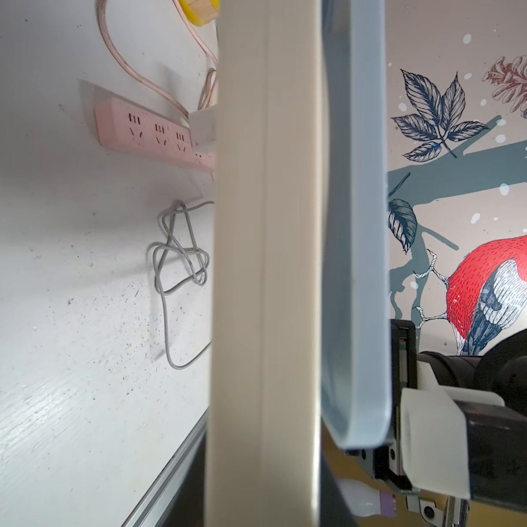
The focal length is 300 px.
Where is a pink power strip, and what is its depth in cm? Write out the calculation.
Pixel: (138, 132)
Endpoints: (149, 158), (161, 117)
Size in pixels = sqrt((161 - 149)^2 + (158 - 117)^2) = 43 px
Actual size ≈ 5.2 cm
Distance from the camera = focal length * actual size / size in pixels = 300 * 5.2 / 43 = 36.3 cm
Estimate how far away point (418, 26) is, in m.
0.659
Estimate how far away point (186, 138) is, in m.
0.418
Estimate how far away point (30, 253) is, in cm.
24.3
